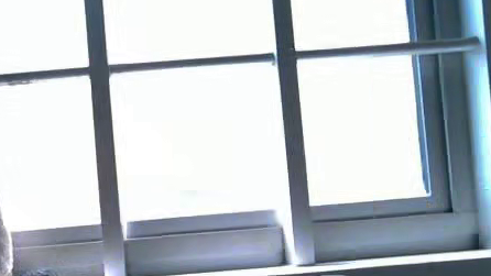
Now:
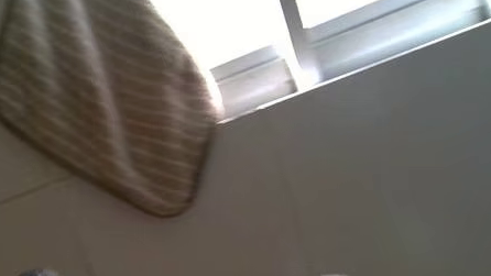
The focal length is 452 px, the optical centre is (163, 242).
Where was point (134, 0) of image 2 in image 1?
out of view
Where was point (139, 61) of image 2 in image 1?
out of view
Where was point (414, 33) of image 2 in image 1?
[223, 255]
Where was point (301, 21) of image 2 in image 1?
[117, 217]
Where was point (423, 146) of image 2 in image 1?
out of view
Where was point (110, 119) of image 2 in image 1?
out of view
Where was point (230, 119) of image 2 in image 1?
out of view
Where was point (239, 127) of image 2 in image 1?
out of view
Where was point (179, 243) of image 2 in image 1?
out of view
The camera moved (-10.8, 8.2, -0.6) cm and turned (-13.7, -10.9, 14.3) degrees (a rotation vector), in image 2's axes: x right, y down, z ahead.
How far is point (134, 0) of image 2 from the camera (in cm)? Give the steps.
In image 1: out of view, so can't triangulate
Depth by eye ≈ 40.1 cm
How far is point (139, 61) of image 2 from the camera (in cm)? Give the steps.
In image 1: out of view, so can't triangulate
Depth by eye ≈ 39.8 cm
